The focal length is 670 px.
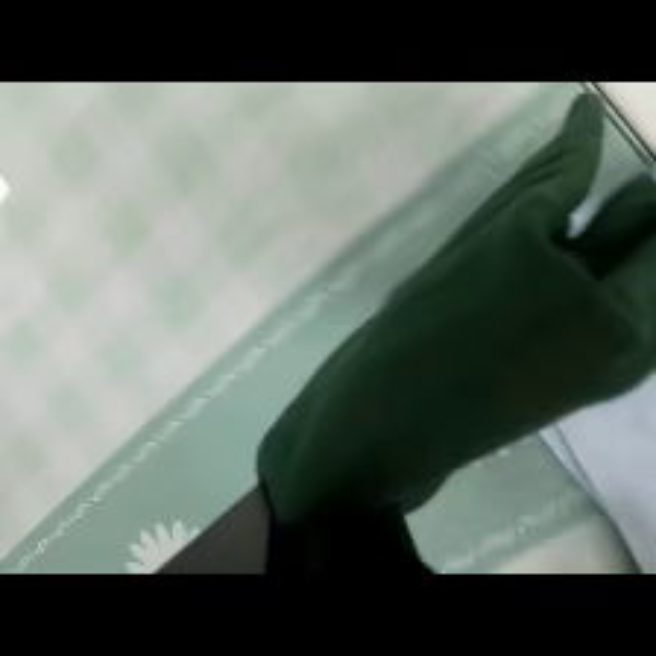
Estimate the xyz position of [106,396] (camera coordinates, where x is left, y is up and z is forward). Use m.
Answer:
(0.162, -0.030, 0.612)

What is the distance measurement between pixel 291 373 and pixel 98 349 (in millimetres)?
187

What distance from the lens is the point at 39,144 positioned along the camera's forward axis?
22.86 inches

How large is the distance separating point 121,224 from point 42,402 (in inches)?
7.60

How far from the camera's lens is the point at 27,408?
25.45 inches

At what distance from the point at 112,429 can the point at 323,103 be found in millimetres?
337

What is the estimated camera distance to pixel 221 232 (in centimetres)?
54.1

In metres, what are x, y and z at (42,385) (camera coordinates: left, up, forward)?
(0.229, -0.020, 0.634)

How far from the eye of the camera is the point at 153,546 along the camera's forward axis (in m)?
0.619

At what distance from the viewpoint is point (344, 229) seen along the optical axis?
0.503 metres

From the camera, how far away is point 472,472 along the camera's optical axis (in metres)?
0.499

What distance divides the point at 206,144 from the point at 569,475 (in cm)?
37.0

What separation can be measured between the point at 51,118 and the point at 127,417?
0.871 ft

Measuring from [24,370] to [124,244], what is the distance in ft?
0.547

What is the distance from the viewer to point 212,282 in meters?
0.552

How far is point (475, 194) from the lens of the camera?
0.461m

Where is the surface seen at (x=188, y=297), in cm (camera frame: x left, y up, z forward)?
(8.0, 5.6, 56.1)

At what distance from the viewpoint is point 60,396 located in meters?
0.630
